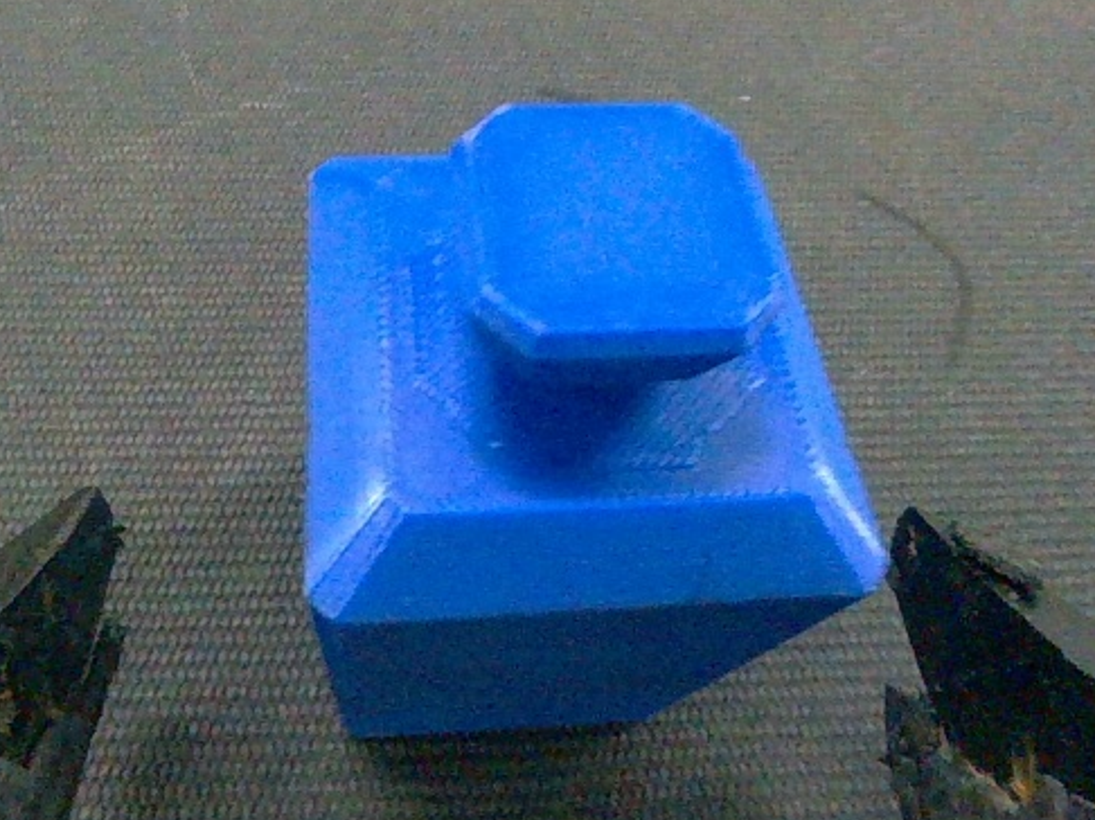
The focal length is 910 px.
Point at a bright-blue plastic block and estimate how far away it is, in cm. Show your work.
Location: (584, 489)
Opposite edges: (309, 493), (815, 338)
Size in the image = sqrt((815 - 309)^2 + (493 - 338)^2) = 529 px
Physical size ≈ 4.6 cm
Distance = focal length * physical size / size in the image = 910 * 4.6 / 529 = 7.9 cm
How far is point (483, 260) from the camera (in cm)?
6.6
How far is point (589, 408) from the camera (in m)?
0.07
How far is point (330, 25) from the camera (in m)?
0.22
